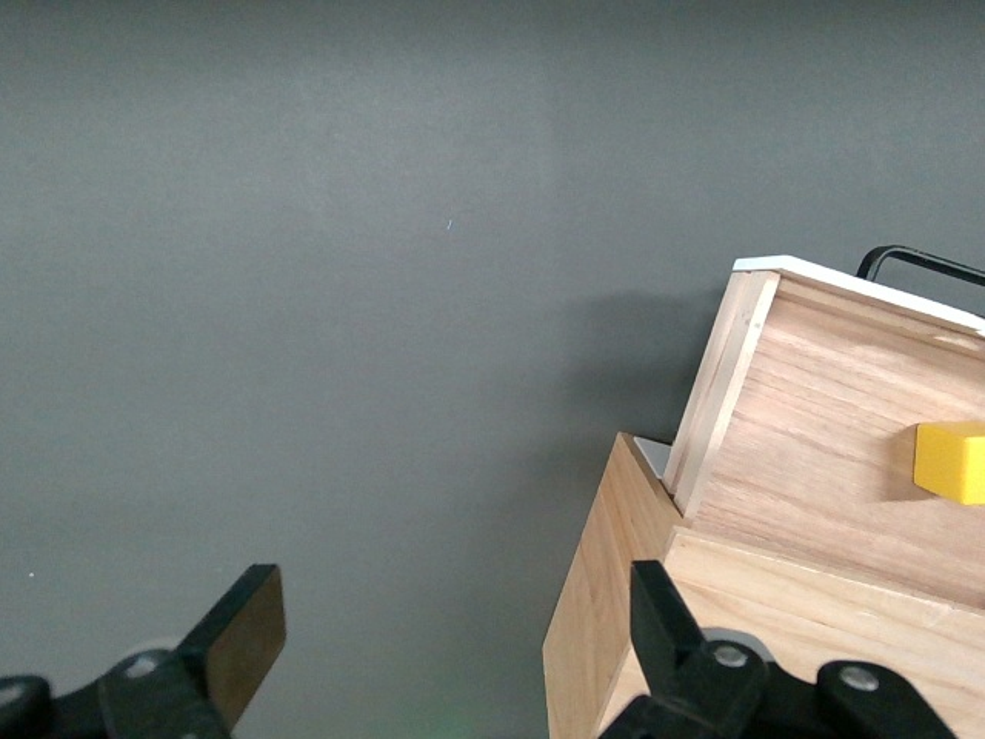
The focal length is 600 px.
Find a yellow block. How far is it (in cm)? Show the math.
Position in the image: (948, 465)
Opposite edges: (949, 422), (949, 498)
Apparent size = 498 - 422 = 76 px
Actual size ≈ 5.6 cm
Depth = focal length × actual size / apparent size = 600 × 5.6 / 76 = 44.2 cm
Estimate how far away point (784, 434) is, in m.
0.459
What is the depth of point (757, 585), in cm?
38.8
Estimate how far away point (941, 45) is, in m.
0.500
